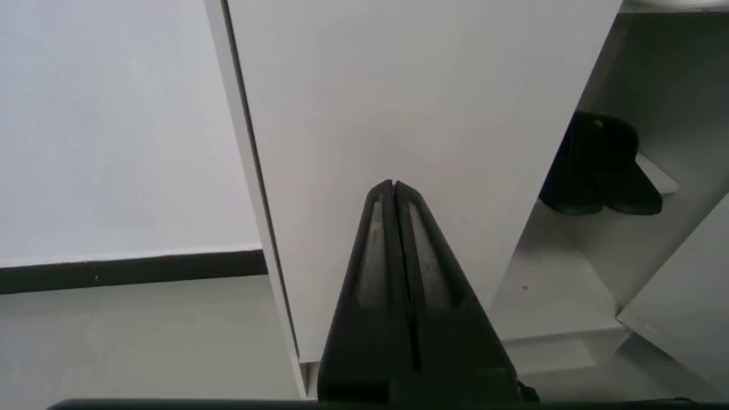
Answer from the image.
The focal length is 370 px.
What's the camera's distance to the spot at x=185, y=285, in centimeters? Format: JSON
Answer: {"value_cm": 71}
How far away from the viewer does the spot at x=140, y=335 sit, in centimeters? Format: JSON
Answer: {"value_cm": 64}
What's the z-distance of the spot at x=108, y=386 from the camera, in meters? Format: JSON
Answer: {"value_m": 0.58}
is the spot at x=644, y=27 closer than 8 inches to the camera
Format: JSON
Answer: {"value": false}
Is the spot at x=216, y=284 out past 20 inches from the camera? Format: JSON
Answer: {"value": true}
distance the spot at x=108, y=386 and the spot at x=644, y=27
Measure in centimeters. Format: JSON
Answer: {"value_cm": 92}
